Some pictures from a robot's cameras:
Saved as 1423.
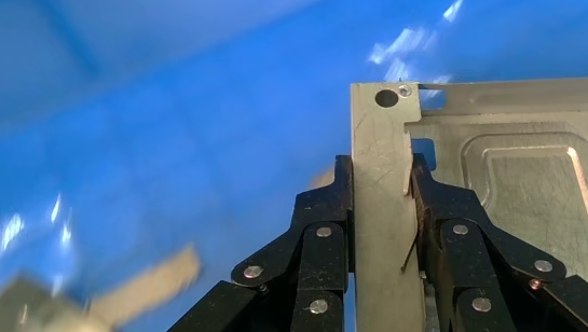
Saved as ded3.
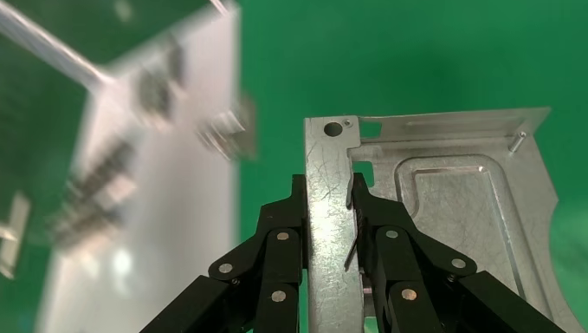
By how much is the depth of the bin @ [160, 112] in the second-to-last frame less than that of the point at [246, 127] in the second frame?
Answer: 5.4 in.
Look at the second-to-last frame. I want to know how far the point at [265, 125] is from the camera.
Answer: 9.6 in.
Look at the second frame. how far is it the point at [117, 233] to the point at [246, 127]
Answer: 11.4 in.
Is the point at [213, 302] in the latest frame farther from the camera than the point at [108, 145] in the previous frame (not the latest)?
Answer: No.
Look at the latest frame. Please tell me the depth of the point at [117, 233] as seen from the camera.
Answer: 21.4 in.
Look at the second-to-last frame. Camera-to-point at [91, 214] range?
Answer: 9.1 in.
